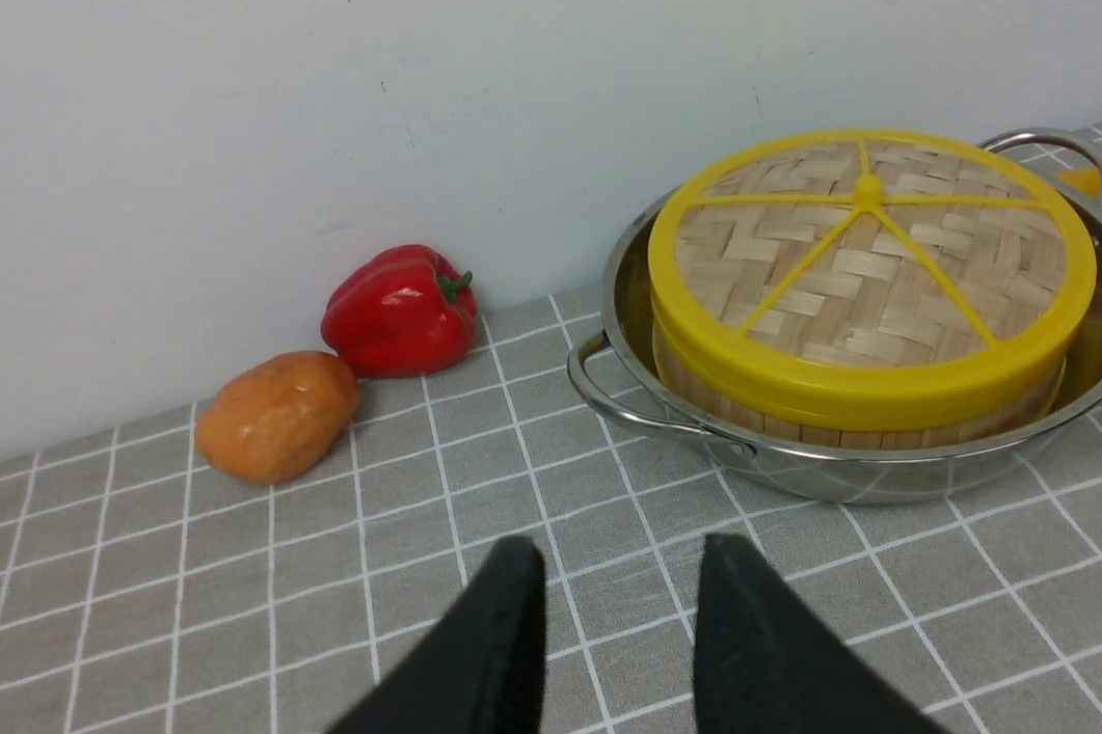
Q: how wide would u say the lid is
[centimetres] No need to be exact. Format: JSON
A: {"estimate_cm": 21}
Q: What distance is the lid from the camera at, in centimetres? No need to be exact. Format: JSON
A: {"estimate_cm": 45}
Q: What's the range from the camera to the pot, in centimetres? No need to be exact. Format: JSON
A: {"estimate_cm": 42}
